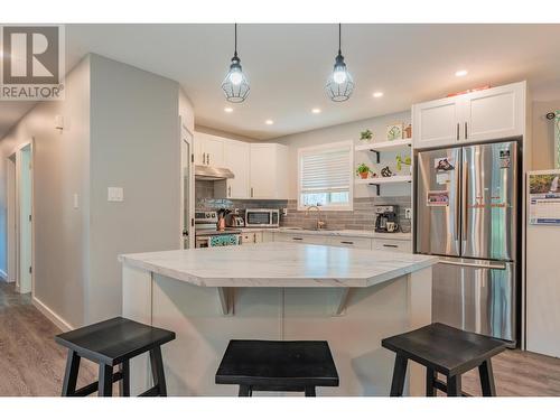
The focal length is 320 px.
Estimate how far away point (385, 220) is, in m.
3.992
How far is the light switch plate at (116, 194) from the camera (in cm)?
271.1
